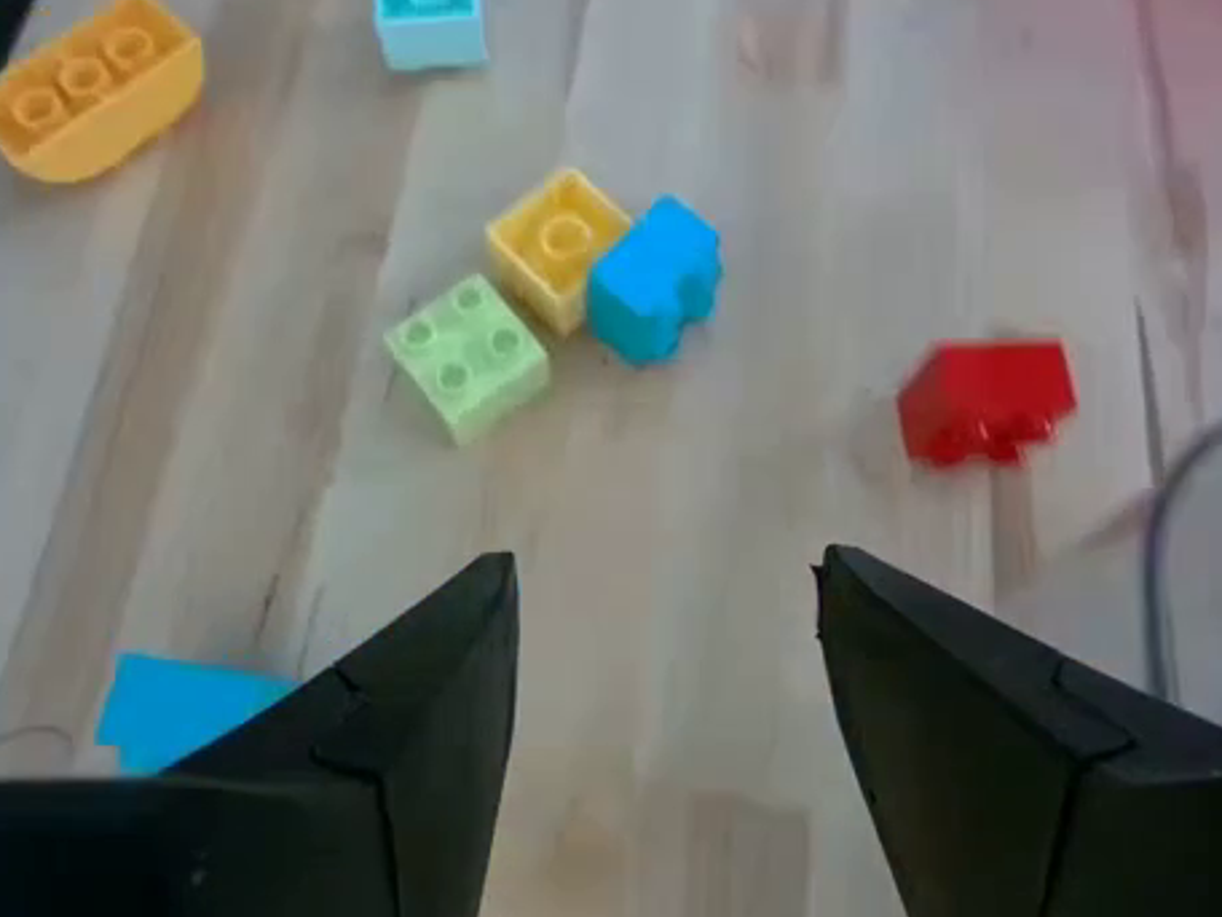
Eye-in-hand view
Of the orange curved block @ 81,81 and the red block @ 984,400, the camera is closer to the red block.
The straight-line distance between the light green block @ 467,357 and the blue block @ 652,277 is five centimetres.
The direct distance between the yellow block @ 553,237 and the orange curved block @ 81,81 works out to fifteen centimetres.
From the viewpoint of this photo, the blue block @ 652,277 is twenty-two centimetres away.
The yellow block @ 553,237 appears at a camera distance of twenty-four centimetres.
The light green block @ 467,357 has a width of three centimetres.
